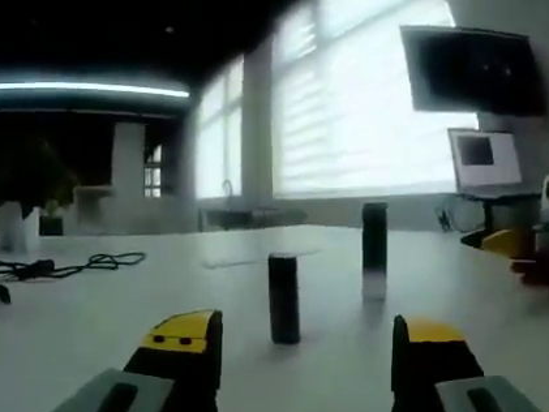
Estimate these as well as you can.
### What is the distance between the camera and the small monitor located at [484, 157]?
Approximately 32.5 in.

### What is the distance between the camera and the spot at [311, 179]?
Approximately 80.1 in.

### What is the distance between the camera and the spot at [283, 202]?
Approximately 91.5 in.

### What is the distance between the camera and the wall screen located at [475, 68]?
Approximately 29.5 in.

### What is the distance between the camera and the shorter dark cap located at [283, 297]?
Approximately 8.9 in.

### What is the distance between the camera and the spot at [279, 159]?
Approximately 92.2 in.

